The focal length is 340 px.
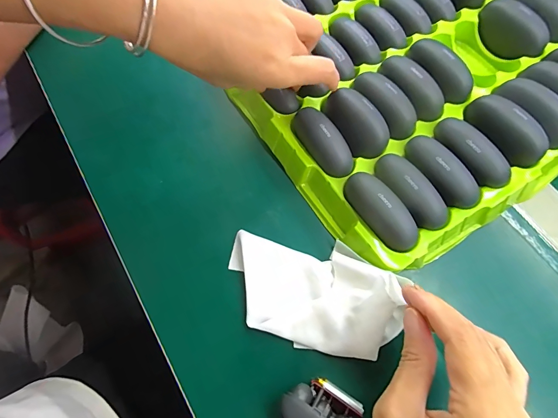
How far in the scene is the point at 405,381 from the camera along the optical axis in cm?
18.6

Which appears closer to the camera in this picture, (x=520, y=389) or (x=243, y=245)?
(x=520, y=389)

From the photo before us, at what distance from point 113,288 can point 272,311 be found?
0.648m

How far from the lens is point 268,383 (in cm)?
25.0

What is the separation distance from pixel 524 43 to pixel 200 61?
0.296 metres

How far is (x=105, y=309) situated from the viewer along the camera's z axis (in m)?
0.784

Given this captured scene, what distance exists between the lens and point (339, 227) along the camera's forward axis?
0.919 feet

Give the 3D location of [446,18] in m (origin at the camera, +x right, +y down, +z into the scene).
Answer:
(0.161, -0.184, 0.330)

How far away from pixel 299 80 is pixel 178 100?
15.7cm

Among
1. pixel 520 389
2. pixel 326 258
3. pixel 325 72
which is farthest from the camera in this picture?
pixel 326 258

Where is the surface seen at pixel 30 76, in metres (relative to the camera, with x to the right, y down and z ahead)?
(-0.354, -0.189, 0.488)

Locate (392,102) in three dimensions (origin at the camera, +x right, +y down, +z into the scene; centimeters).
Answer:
(9.2, -8.7, 28.0)

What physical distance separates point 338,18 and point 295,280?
256mm

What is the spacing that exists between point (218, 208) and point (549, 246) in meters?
0.273

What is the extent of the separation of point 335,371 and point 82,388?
316mm

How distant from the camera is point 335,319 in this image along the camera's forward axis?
0.252 metres

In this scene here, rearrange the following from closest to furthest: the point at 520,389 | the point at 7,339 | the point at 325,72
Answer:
the point at 520,389 < the point at 325,72 < the point at 7,339

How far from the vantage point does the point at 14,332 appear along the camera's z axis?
77.4cm

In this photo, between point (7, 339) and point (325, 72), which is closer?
point (325, 72)

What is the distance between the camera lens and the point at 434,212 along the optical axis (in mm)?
247

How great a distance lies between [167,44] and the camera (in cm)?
20.6

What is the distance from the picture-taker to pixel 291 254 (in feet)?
0.892

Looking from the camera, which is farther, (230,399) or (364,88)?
(364,88)
